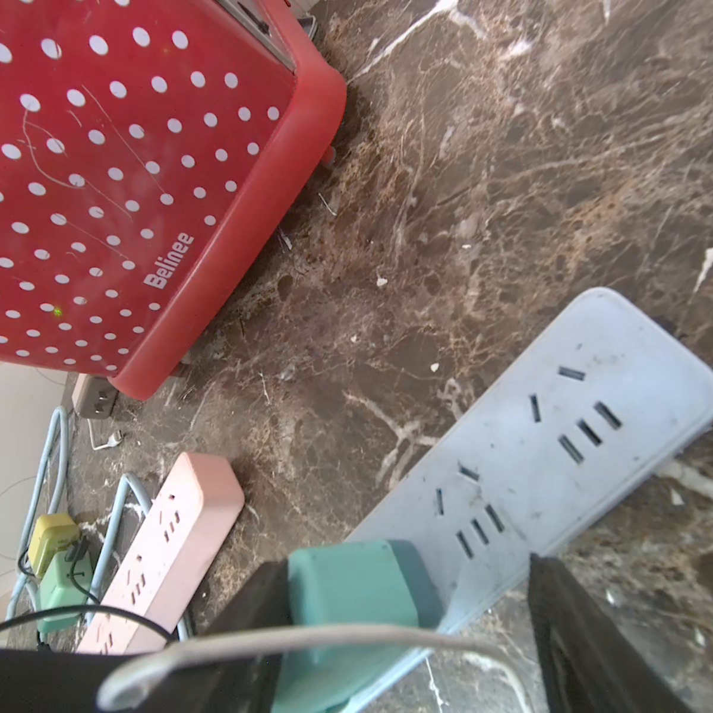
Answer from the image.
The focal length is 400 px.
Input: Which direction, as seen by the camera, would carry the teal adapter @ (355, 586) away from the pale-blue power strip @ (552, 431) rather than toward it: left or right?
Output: left
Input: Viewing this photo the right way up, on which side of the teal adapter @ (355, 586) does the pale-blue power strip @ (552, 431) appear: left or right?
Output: right
